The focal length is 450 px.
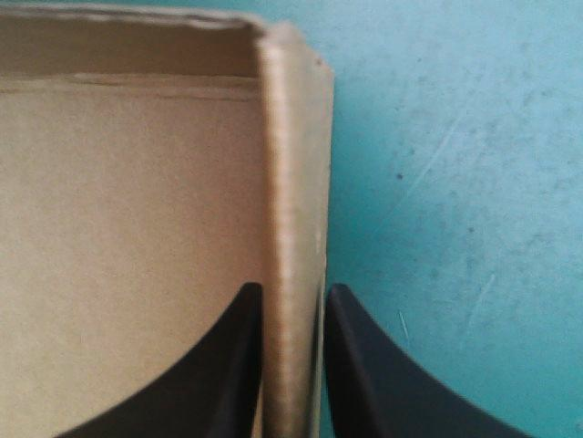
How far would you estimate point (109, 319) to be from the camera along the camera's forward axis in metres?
0.184

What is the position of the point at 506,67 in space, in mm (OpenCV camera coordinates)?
(72, -43, 151)

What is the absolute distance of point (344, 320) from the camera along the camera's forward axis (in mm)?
97

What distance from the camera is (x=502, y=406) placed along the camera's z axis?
17.1cm

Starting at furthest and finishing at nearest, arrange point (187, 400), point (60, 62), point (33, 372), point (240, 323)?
point (33, 372) > point (60, 62) > point (240, 323) > point (187, 400)

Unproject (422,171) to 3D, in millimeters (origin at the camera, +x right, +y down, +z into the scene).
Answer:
(47, -9, 160)

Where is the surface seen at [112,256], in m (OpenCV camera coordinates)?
(-0.070, 0.023, 0.179)

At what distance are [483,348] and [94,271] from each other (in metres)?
0.153

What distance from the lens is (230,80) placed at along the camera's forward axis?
162mm

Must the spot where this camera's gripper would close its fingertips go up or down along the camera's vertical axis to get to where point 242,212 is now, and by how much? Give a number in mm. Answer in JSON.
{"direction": "up", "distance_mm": 27}

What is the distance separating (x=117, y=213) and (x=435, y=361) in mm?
134

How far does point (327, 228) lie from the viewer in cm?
16.8

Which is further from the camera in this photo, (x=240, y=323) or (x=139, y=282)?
(x=139, y=282)

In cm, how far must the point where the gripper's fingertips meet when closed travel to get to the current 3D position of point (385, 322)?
6.2

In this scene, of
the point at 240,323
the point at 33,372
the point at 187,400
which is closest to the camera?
the point at 187,400

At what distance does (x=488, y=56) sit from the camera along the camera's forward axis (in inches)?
5.95

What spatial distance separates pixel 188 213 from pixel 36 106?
0.070m

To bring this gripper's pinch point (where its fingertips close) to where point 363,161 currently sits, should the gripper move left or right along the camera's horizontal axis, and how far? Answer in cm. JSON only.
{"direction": "right", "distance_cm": 2.5}

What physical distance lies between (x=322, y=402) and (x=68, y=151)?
13.9 centimetres

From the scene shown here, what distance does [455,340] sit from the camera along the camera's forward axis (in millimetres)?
169

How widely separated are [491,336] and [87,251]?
15.8cm

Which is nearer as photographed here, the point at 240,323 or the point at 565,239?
the point at 240,323

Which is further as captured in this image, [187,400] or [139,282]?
[139,282]

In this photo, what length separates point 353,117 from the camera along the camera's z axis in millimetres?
160

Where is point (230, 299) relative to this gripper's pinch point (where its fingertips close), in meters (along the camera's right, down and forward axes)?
(-0.025, 0.008, 0.054)

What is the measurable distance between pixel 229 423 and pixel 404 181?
0.381 ft

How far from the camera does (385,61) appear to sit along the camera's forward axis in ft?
0.511
